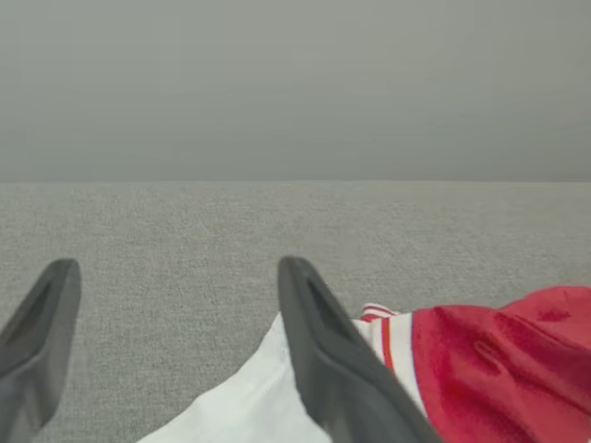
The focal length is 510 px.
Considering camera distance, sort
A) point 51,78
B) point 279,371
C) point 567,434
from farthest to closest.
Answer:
point 51,78 > point 279,371 > point 567,434

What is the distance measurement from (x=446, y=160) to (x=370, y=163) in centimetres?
10.0

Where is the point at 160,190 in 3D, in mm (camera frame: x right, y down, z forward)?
(-102, -25, 383)

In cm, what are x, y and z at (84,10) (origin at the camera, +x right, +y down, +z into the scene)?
(-21.2, -21.9, 49.3)

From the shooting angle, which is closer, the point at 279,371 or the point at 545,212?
the point at 279,371

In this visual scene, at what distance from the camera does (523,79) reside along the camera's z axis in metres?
0.682

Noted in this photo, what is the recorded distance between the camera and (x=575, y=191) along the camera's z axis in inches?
20.10

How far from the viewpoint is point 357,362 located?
0.268 feet

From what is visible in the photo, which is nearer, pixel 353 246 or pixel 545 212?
pixel 353 246

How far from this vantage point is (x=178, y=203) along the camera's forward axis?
36.7 cm

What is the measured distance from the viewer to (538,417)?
0.721ft

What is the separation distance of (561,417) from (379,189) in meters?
0.247

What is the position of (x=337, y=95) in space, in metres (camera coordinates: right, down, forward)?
(0.045, -0.147, 0.630)

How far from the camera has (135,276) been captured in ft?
0.932

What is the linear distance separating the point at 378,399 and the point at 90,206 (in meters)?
0.310

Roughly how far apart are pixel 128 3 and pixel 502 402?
0.475 meters

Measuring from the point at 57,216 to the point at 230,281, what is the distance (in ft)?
0.427

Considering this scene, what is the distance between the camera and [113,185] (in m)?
0.377

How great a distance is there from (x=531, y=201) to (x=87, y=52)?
1.440 ft

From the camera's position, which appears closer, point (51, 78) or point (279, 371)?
point (279, 371)

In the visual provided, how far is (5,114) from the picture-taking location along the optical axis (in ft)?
1.739

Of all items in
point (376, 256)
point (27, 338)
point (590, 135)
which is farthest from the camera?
point (590, 135)

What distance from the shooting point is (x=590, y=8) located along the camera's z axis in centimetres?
64.8
